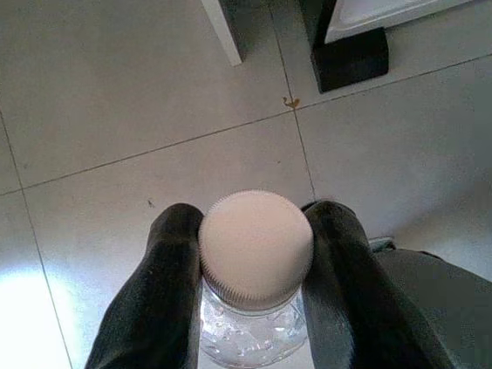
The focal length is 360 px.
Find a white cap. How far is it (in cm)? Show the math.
Position in the image: (255, 235)
Edge pixels: (256, 190), (256, 310)
Apparent size = 310 - 190 = 120 px
True size ≈ 3.0 cm
Distance = focal length × true size / apparent size = 360 × 3.0 / 120 = 9.0 cm
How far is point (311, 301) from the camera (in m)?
0.085
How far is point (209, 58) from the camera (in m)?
0.640
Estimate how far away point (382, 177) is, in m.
0.623
